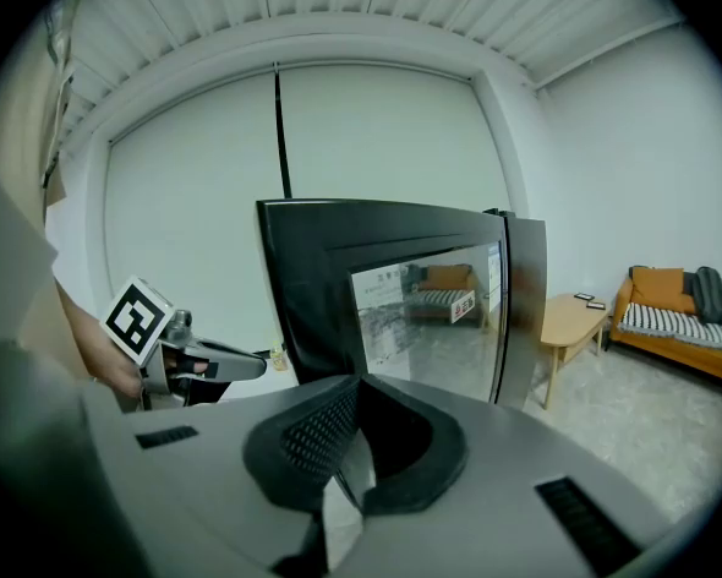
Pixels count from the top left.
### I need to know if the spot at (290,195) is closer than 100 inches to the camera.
Yes

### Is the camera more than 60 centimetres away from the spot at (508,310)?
No

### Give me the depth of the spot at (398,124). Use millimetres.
1040

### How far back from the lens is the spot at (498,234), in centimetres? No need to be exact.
25

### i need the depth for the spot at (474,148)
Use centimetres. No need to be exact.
113

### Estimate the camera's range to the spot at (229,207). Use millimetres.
958

